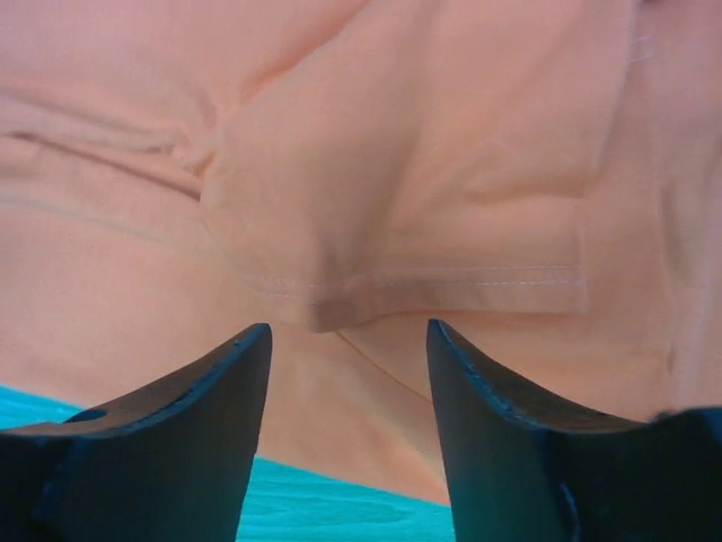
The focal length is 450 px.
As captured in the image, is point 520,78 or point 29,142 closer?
point 520,78

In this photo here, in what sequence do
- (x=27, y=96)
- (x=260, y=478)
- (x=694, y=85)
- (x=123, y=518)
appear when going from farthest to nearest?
(x=260, y=478), (x=27, y=96), (x=694, y=85), (x=123, y=518)

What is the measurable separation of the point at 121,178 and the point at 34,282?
7.5 cm

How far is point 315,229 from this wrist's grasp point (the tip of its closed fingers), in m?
0.062

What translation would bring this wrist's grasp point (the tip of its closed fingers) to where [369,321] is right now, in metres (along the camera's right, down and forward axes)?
(0.008, 0.002, 0.055)

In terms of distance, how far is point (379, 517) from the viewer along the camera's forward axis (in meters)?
0.230

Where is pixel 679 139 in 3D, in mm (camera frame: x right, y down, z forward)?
(121, -52, 169)

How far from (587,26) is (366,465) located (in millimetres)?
213

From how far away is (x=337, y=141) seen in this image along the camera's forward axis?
0.186m

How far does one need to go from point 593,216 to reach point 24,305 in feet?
0.888

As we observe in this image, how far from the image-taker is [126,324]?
0.713 feet

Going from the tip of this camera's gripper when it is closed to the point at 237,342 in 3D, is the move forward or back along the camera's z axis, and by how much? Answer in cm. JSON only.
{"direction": "back", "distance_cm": 2.9}

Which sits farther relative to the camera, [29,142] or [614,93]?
[29,142]

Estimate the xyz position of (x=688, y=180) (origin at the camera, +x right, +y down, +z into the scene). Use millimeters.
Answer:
(127, -37, 172)

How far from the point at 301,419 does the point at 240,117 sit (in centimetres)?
14.4

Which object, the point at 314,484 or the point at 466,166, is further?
the point at 314,484

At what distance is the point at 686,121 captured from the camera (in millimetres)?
167

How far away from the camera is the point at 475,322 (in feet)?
0.647

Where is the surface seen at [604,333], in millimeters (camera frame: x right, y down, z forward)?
(104, 26, 191)

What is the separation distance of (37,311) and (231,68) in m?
0.155

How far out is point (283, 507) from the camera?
0.236m

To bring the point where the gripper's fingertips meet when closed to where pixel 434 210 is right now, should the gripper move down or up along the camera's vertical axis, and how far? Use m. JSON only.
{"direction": "up", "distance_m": 0.046}

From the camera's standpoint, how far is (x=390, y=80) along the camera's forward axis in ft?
0.582

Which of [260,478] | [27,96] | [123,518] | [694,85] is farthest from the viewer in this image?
[260,478]

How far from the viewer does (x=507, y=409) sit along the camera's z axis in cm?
7.5

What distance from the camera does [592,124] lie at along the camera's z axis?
0.563ft

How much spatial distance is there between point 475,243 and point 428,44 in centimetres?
8.1
